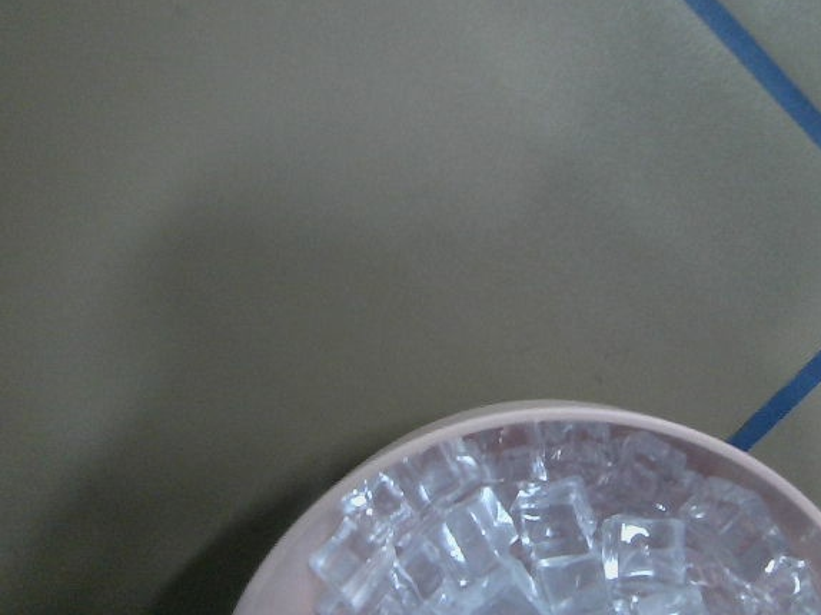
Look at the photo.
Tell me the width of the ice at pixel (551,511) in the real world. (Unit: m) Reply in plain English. Approximately 0.026 metres.
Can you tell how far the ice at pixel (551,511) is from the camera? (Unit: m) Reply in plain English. The ice at pixel (551,511) sits about 0.233 metres away.
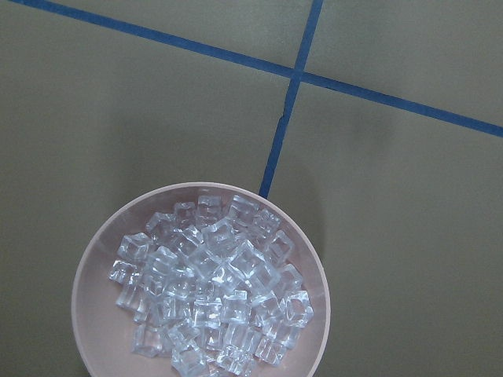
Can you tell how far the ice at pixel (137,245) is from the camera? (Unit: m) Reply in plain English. The ice at pixel (137,245) sits about 0.328 metres away.
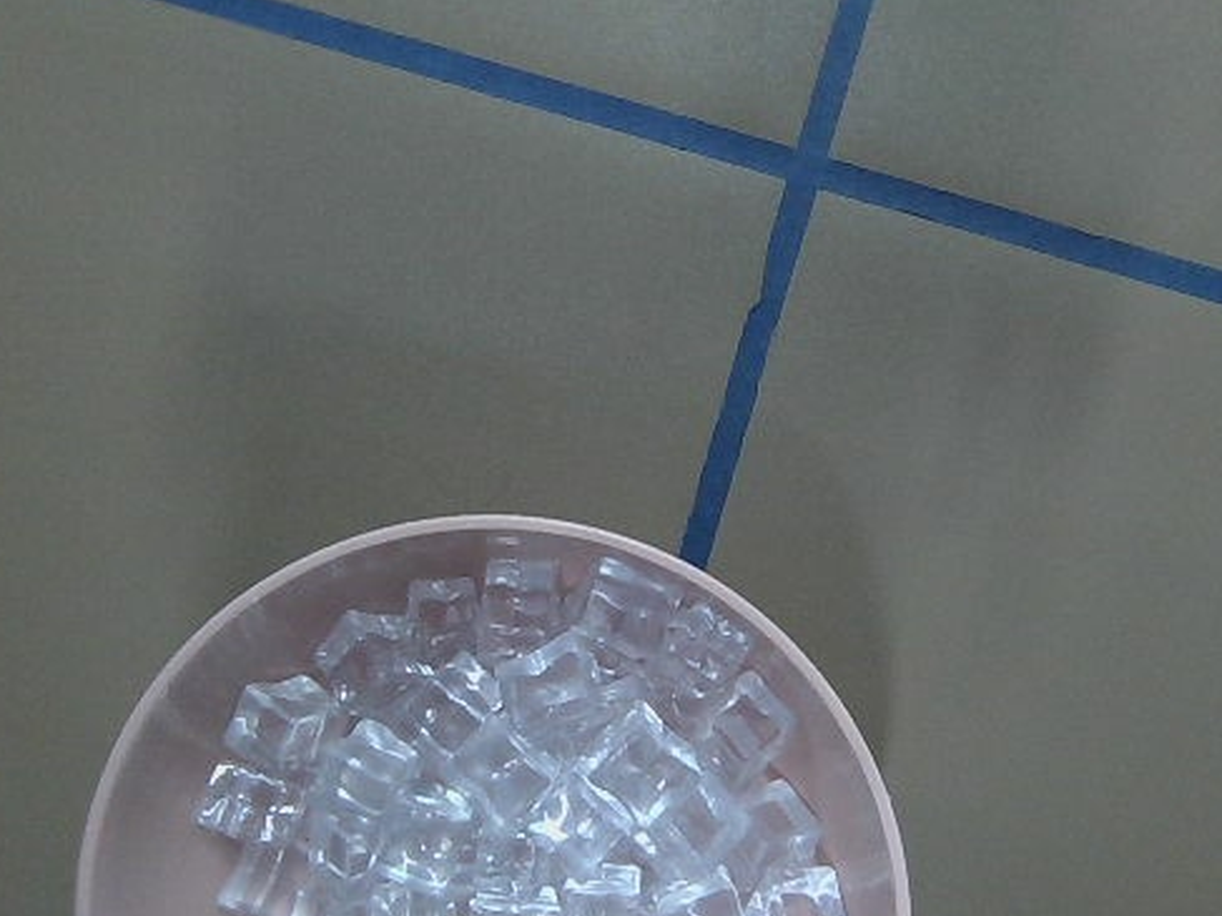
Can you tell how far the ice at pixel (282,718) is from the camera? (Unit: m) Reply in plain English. The ice at pixel (282,718) sits about 0.324 metres away.
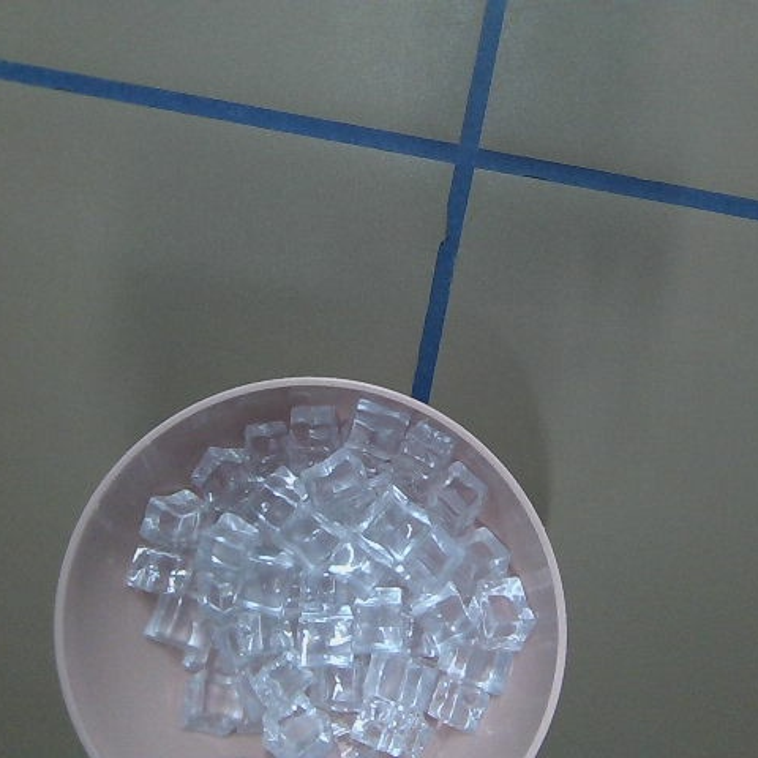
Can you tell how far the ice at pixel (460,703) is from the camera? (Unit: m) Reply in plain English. The ice at pixel (460,703) sits about 0.332 metres away.
